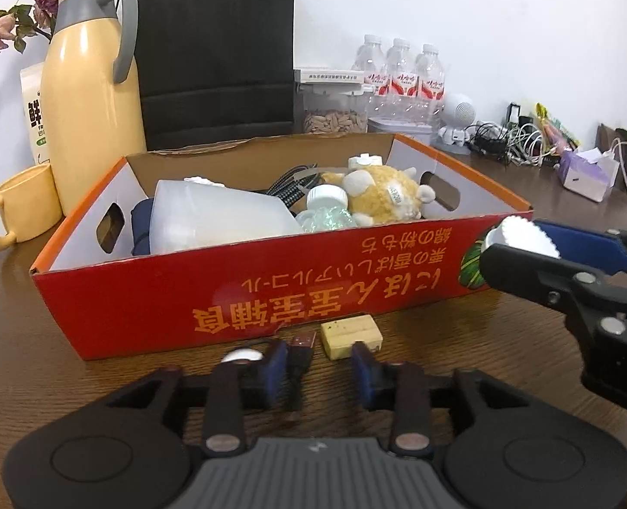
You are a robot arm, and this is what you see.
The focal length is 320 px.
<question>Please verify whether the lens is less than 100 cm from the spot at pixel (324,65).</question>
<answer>yes</answer>
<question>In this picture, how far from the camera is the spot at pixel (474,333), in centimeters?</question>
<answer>about 19.3 cm</answer>
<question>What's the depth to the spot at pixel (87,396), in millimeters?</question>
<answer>about 142 mm</answer>
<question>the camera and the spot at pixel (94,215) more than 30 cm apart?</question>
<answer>no</answer>
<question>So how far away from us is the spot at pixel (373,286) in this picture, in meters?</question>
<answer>about 0.188 m</answer>
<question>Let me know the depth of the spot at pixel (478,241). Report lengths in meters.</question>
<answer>about 0.193 m</answer>
